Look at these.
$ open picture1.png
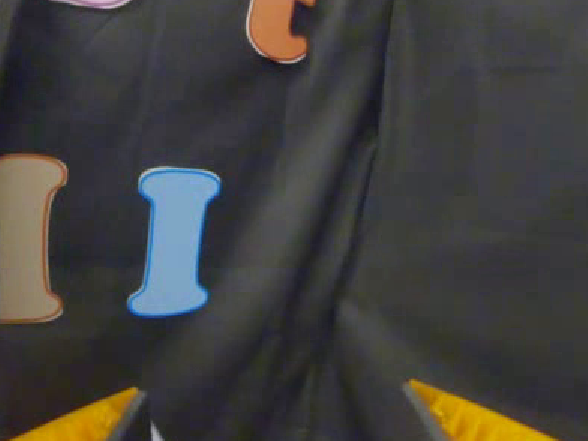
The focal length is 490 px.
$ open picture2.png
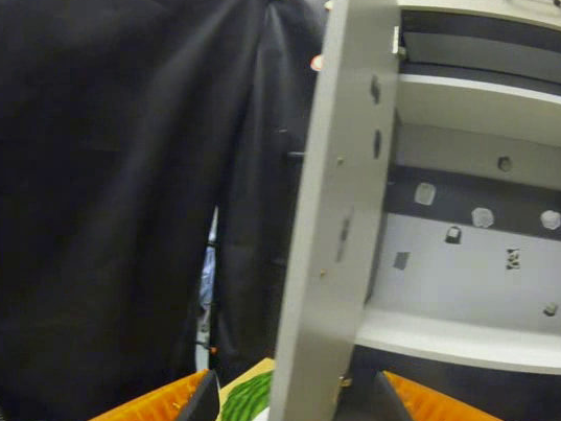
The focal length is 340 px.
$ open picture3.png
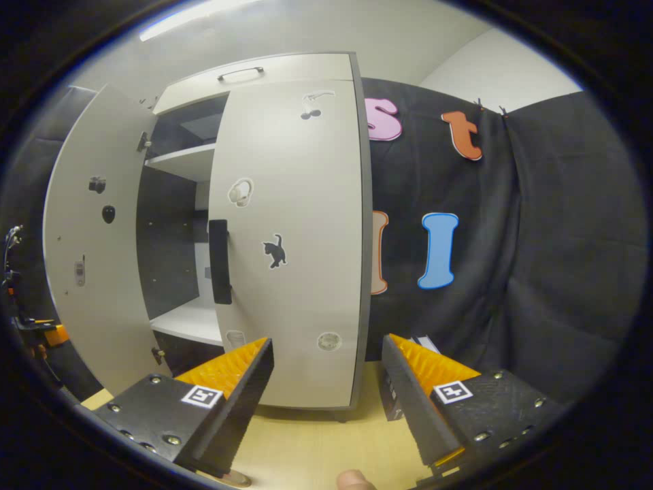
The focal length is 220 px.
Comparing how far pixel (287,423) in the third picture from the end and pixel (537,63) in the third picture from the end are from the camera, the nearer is pixel (537,63) in the third picture from the end.
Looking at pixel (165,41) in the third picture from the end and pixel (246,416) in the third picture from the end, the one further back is pixel (246,416) in the third picture from the end.
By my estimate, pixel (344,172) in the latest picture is 34.0 cm from the camera.
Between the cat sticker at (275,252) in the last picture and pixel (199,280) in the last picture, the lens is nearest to the cat sticker at (275,252) in the last picture.
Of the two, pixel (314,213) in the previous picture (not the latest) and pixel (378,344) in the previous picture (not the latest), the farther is pixel (378,344) in the previous picture (not the latest).
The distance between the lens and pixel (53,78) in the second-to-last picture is 39.7 cm.
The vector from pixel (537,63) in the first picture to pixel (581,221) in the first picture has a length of 33.9 cm.
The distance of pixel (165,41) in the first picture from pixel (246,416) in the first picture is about 86.4 cm.
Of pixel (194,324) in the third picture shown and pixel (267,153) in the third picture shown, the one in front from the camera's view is pixel (267,153) in the third picture shown.
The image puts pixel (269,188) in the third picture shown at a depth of 34.4 cm.
